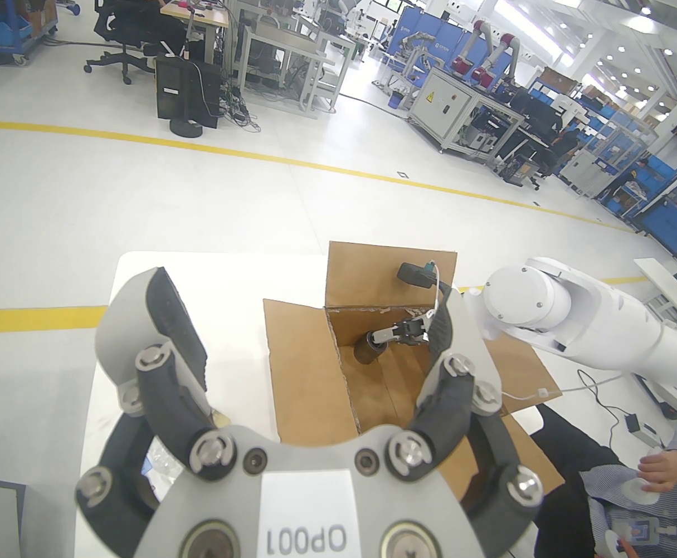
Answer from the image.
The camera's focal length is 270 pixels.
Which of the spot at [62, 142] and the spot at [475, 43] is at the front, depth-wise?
The spot at [62, 142]

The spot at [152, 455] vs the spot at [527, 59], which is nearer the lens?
The spot at [152, 455]

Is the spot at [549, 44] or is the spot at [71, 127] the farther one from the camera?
The spot at [549, 44]

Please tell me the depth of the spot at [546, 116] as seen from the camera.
4.2 meters

